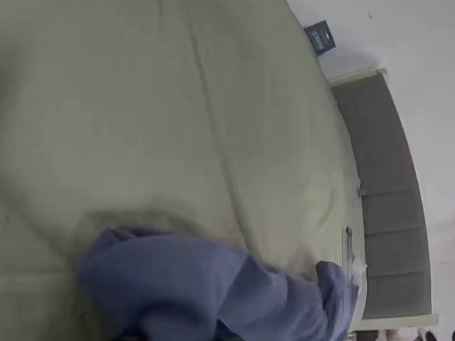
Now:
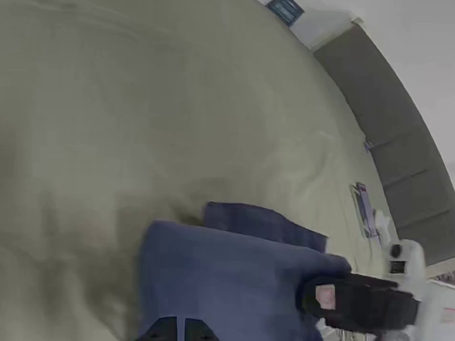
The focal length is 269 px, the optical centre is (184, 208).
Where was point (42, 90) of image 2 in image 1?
[141, 41]
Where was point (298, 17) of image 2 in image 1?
[328, 49]
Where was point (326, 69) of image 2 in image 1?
[339, 108]
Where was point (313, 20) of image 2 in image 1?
[341, 57]
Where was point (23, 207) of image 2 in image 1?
[100, 203]
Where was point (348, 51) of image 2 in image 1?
[365, 97]
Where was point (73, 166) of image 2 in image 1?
[165, 156]
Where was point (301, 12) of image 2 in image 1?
[332, 45]
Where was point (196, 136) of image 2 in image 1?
[264, 153]
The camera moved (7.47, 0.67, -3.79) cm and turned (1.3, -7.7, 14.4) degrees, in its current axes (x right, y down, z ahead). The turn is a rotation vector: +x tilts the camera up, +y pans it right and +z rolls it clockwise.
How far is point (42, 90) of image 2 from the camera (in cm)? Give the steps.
Same point in image 1: (141, 41)
Lens distortion: too large to triangulate
Depth: about 16.4 cm
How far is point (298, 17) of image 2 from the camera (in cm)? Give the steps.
Same point in image 1: (328, 49)
Lens distortion: too large to triangulate
Depth: about 100.5 cm
